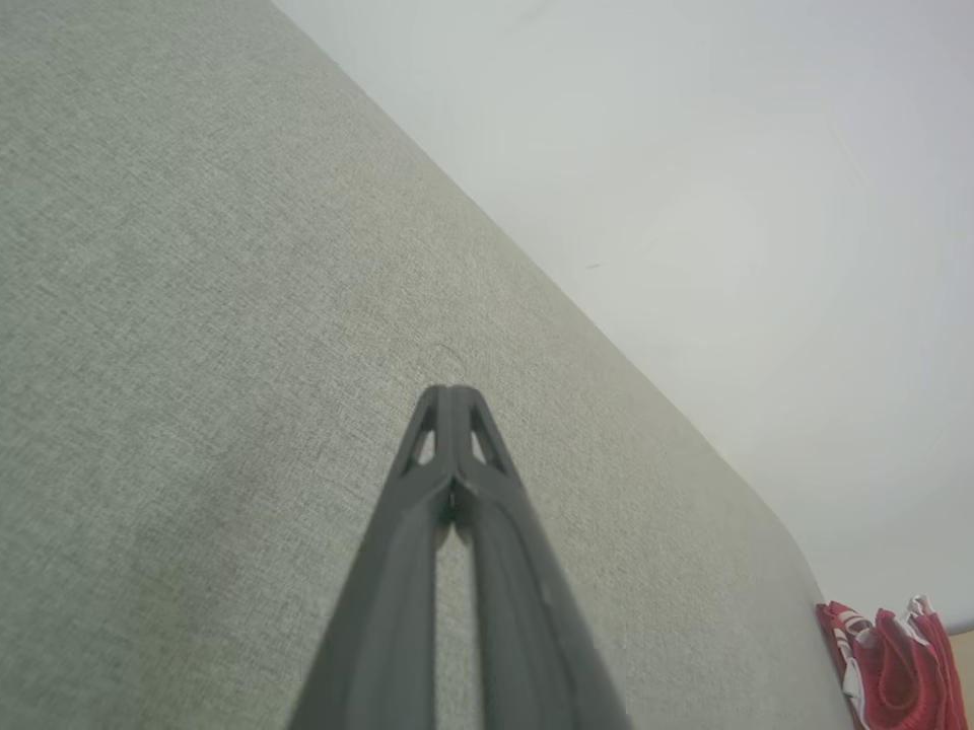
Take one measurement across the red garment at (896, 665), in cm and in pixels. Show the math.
True span: about 9.1 cm
Edges: (842, 679), (950, 652)
Apparent span = sqrt((950 - 842)^2 + (679 - 652)^2) = 111 px
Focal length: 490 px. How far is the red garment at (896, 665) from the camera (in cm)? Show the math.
Depth = focal length * true span / apparent span = 490 * 9.1 / 111 = 40.2 cm
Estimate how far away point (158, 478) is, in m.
0.138
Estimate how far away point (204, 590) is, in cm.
13.3
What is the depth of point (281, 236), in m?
0.212
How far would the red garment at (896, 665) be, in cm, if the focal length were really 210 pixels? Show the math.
Depth = focal length * true span / apparent span = 210 * 9.1 / 111 = 17.2 cm
